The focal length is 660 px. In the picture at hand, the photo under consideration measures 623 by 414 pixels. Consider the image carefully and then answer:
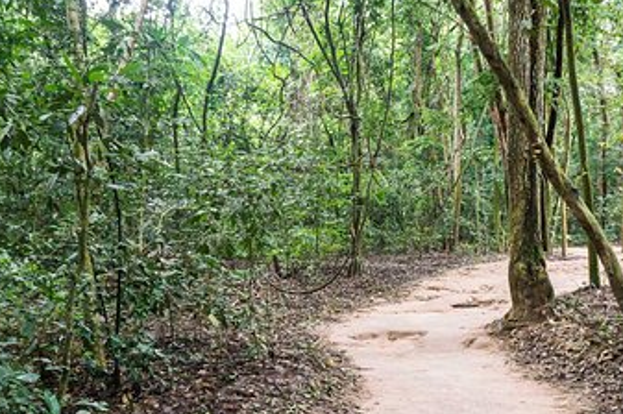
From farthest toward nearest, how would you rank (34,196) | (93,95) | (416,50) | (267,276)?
1. (416,50)
2. (267,276)
3. (34,196)
4. (93,95)

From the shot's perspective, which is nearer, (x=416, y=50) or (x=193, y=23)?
(x=193, y=23)

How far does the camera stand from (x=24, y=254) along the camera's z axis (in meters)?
5.86

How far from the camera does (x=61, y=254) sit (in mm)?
5933

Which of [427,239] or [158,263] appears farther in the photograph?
[427,239]

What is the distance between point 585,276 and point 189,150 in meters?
11.5

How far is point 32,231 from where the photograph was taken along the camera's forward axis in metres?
5.53

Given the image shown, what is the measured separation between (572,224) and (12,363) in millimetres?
35080

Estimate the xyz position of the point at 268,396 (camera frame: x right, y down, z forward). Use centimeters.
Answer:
(-42, 184, 633)

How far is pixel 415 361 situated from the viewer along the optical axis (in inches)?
342

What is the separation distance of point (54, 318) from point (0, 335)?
0.48m

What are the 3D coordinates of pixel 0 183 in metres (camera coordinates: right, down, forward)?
(-2.84, -0.21, 5.85)

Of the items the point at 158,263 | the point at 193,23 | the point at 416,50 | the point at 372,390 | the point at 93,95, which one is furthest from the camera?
the point at 416,50

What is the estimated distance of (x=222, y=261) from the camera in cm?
759

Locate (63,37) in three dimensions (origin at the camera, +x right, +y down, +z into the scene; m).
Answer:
(-2.79, -1.90, 7.29)

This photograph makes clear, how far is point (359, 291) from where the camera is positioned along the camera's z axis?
14.3 meters

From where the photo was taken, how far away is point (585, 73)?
23.1 meters

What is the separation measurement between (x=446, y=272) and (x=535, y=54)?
8.38 metres

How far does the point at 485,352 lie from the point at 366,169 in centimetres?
578

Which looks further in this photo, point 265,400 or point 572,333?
point 572,333

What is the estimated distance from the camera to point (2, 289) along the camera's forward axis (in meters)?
4.61

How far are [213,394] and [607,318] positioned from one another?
5.24 metres

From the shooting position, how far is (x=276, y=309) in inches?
417
